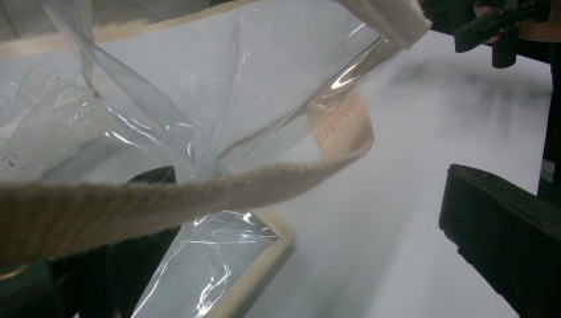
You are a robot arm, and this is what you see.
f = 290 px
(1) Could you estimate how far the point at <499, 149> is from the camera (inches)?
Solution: 11.0 in
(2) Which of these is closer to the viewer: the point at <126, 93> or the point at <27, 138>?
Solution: the point at <27, 138>
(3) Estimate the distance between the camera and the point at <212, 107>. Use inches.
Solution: 11.2 in
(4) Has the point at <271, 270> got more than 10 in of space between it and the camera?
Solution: no
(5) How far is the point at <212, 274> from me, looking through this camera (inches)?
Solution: 6.2 in
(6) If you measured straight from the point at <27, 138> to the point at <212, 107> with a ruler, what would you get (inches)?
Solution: 5.9 in
